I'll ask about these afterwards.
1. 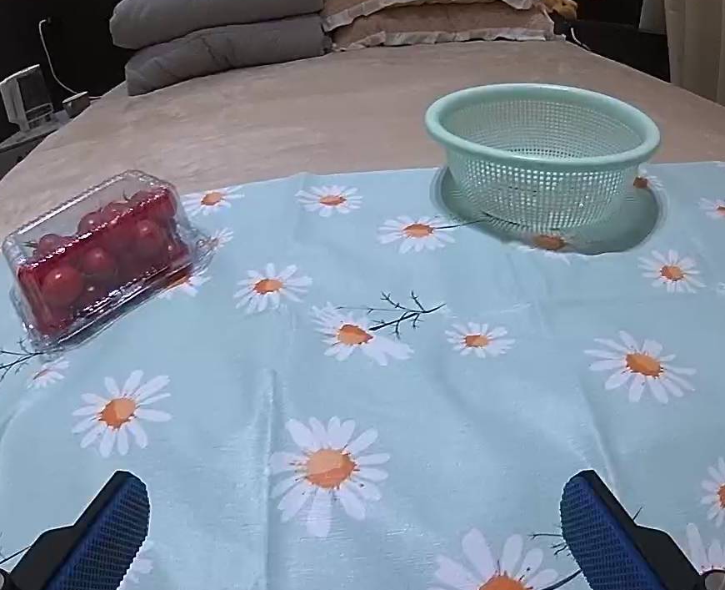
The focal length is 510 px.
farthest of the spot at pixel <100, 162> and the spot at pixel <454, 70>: The spot at pixel <454, 70>.
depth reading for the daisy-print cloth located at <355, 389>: 27.3cm.
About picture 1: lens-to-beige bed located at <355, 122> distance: 68.3cm.
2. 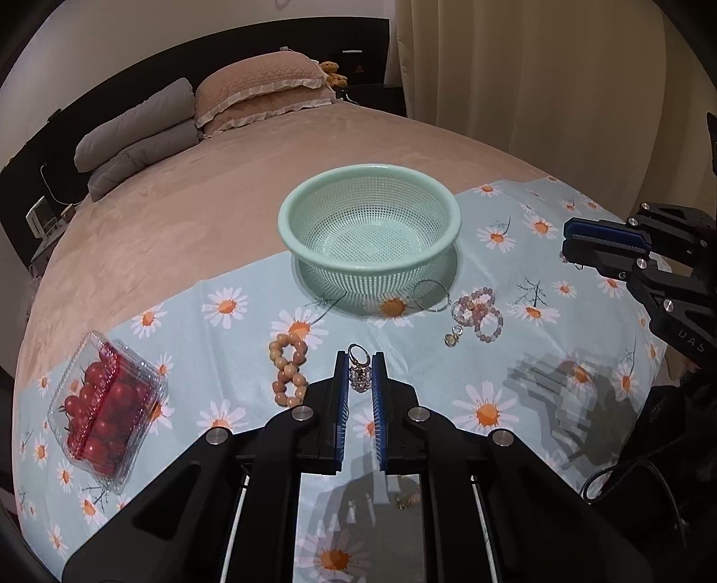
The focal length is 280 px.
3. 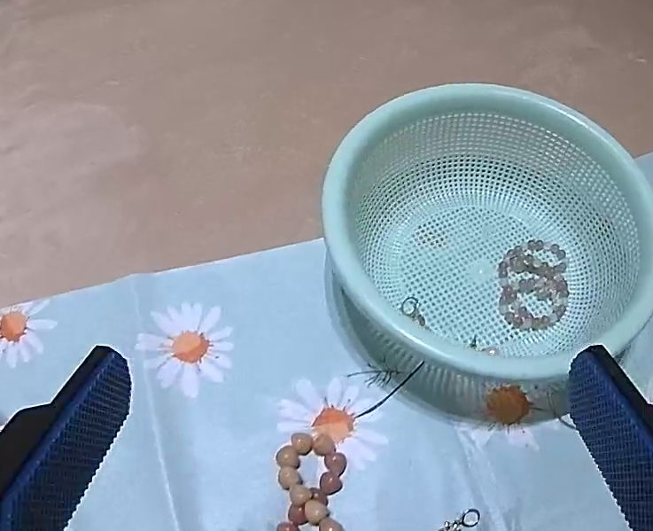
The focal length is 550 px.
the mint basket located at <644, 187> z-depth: 30.3cm.
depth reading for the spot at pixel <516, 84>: 48.2cm.
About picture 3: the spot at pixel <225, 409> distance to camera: 30.8cm.
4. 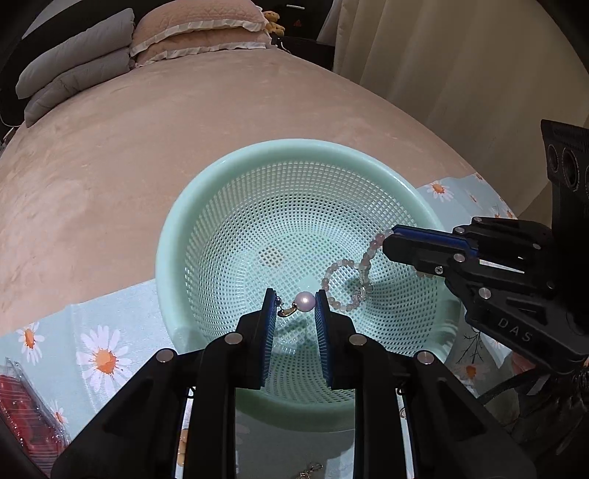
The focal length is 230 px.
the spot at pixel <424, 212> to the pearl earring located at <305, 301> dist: 12.8cm.
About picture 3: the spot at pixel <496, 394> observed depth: 31.7cm.
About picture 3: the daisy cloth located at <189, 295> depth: 34.7cm.
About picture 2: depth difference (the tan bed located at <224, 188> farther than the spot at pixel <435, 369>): 28.1cm.
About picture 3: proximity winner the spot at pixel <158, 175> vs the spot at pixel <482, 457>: The spot at pixel <482, 457>.
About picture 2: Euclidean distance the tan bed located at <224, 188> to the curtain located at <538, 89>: 123.4cm.
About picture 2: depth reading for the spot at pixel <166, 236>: 42.9cm.
